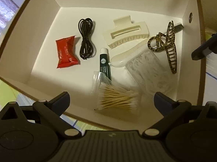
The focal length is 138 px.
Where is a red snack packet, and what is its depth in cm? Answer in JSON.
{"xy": [66, 52], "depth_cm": 27.6}
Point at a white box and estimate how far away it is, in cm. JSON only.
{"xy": [23, 46], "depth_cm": 26.6}
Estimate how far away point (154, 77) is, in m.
0.226
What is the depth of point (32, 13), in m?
0.270
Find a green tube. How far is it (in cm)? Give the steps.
Location: (104, 65)
Edges: (103, 47), (105, 75)
Size in the image = sqrt((105 - 103)^2 + (75 - 47)^2) = 28 px
True size: about 5.7 cm
Distance = focal length * true size / size in the image = 138 * 5.7 / 28 = 28.1 cm
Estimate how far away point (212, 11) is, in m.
0.633
